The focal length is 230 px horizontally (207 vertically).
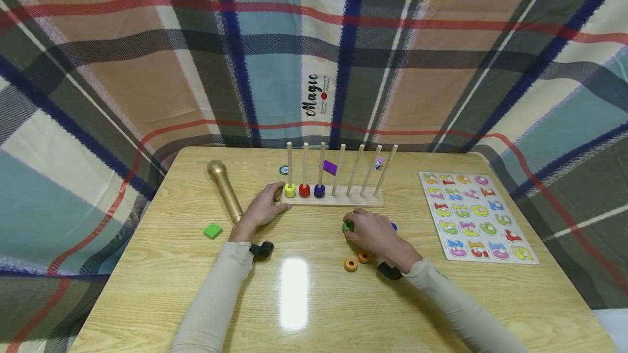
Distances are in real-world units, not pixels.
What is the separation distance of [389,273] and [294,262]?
0.668 ft

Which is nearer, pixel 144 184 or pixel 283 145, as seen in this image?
pixel 144 184

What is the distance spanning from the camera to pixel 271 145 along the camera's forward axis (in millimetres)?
756

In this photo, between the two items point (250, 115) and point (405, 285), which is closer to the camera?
point (405, 285)

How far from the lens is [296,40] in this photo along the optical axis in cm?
51.3

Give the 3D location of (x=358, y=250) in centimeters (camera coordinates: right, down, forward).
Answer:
(8.7, 18.6, 53.3)

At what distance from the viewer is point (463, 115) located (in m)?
0.652

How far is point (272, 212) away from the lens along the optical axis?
0.544m

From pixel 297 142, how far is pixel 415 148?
1.279ft

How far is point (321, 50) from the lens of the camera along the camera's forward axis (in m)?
0.520

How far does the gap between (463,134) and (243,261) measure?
0.705 metres

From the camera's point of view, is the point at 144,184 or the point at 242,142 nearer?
the point at 144,184

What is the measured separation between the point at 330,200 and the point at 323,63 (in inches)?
14.73

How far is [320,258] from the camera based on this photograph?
530mm

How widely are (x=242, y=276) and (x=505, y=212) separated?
0.669 meters

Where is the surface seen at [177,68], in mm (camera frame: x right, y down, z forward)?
(-335, -282, 545)

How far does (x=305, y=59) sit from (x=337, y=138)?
0.277 meters

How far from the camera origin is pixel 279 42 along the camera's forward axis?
0.514 m

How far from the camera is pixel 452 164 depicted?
0.745 metres

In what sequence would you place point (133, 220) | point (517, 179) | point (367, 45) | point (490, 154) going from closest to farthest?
1. point (367, 45)
2. point (133, 220)
3. point (517, 179)
4. point (490, 154)

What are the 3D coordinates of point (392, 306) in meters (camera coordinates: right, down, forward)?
(0.145, 0.289, 0.468)

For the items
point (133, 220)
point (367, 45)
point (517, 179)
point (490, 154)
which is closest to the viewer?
point (367, 45)

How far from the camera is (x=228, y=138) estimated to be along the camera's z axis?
741mm
